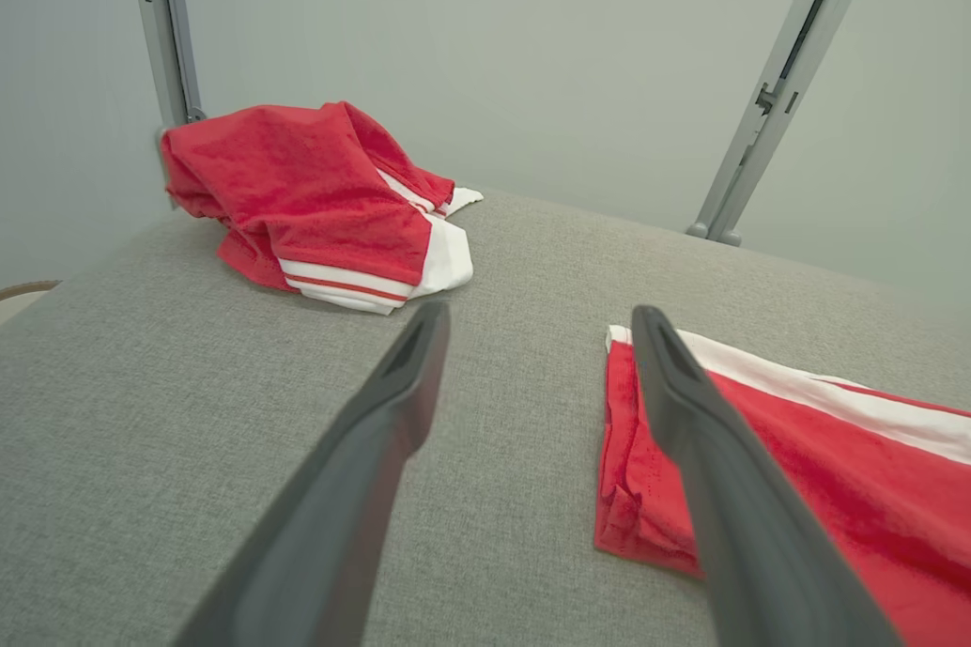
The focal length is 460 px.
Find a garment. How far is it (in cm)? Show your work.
Location: (303, 176)
Edge pixels: (295, 291), (343, 103)
Apparent size = √((343 − 295)² + (291 − 103)²) = 194 px
True size ≈ 12.2 cm
Distance = focal length × true size ÷ apparent size = 460 × 12.2 ÷ 194 = 28.9 cm
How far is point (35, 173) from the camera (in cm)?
54.1
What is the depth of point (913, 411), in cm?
27.7
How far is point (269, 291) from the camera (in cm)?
29.8
